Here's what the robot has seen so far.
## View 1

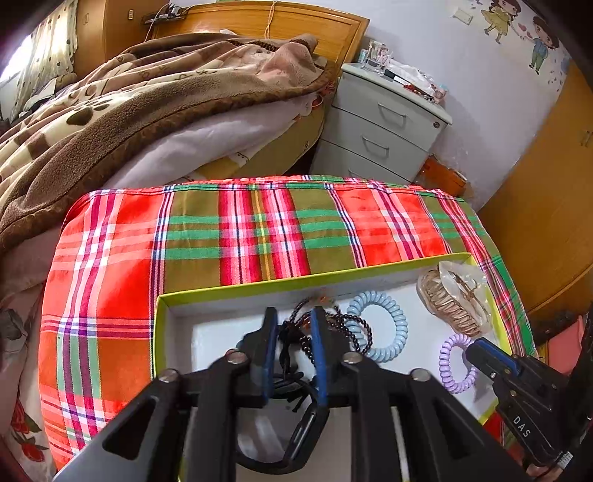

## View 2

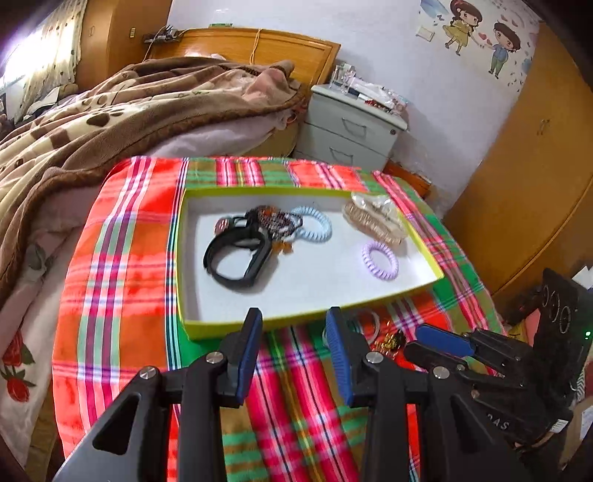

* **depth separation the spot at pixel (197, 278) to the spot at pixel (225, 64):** 59.5 centimetres.
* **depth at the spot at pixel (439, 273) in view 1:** 15.4 centimetres.
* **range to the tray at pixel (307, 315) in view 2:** 16.5 centimetres.
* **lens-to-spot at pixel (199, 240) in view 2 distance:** 21.7 centimetres.
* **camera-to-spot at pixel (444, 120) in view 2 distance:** 93.0 centimetres.
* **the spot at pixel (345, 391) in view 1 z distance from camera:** 6.7 centimetres.
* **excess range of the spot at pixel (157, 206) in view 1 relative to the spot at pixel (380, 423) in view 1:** 12.2 centimetres.
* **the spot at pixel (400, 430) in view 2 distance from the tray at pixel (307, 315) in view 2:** 12.3 centimetres.
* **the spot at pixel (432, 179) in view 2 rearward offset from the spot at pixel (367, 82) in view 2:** 21.2 centimetres.
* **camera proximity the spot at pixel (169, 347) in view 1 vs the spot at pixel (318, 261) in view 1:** The spot at pixel (169, 347) in view 1.
